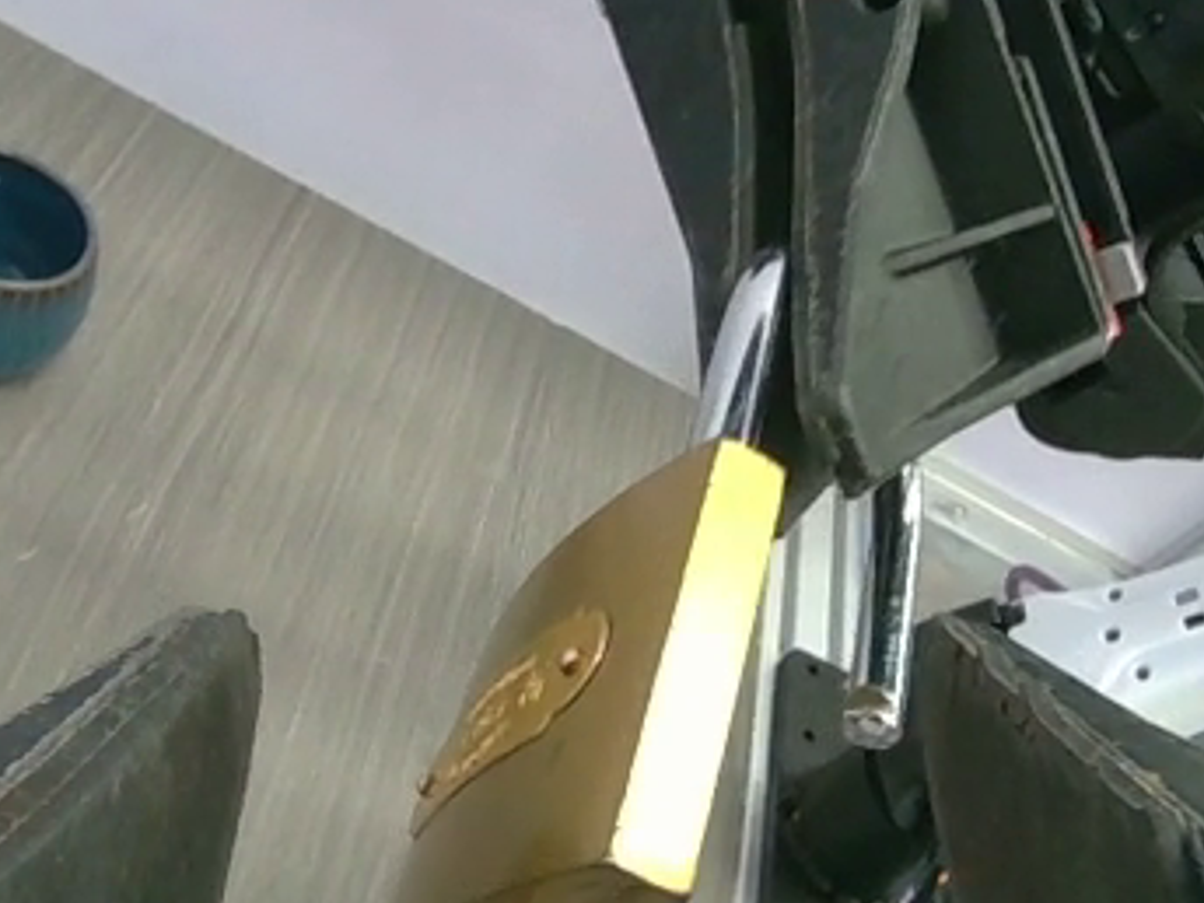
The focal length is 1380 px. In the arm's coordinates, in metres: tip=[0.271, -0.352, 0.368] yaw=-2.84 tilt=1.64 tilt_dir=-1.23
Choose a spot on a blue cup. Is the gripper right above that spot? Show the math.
Blue cup: pixel (5, 292)
Going straight down, the gripper lands at: (588, 641)
Error right in the image: about -0.107 m
Error up in the image: about 0.313 m
Image right, in the arm's axes = (cos(yaw), sin(yaw)) = (cos(-2.84), sin(-2.84)) = (-0.955, -0.297)
Image up, in the arm's axes = (-sin(yaw), cos(yaw)) = (0.297, -0.955)
Move = error right * image right + error up * image up = -0.107 * (-0.955, -0.297) + 0.313 * (0.297, -0.955) = (0.195, -0.267) m
Target = tip + move = (0.271, -0.352) + (0.195, -0.267) = (0.466, -0.619) m
Distance to move = sqrt(0.195^2 + (-0.267)^2) = 0.331 m
Lined up (within 0.02 m)? 0.331 >= 0.02, so no
